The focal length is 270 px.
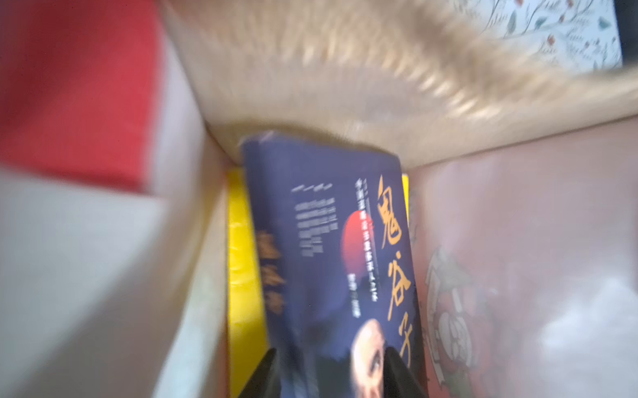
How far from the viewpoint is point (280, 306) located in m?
0.10

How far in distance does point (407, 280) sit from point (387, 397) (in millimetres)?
110

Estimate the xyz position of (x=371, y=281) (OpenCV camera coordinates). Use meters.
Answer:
(0.027, 0.040, 0.139)

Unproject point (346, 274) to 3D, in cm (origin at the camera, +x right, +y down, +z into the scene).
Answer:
(1.3, 3.2, 12.2)

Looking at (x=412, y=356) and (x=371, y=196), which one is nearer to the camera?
(x=371, y=196)

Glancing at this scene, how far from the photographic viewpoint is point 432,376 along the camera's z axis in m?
0.19

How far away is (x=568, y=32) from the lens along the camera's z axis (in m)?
0.40

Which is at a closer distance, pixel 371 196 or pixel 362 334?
pixel 362 334

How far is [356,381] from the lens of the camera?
116mm

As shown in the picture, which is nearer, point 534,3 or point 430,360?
point 430,360

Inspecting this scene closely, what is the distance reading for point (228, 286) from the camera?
16.6 centimetres

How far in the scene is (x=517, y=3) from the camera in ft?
1.21

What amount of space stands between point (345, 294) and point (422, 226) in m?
0.11

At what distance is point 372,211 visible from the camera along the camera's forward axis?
14.9cm

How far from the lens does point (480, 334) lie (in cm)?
15.2

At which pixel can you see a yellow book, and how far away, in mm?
(241, 259), 168 mm

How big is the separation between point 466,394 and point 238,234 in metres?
0.16

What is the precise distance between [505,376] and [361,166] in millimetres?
126
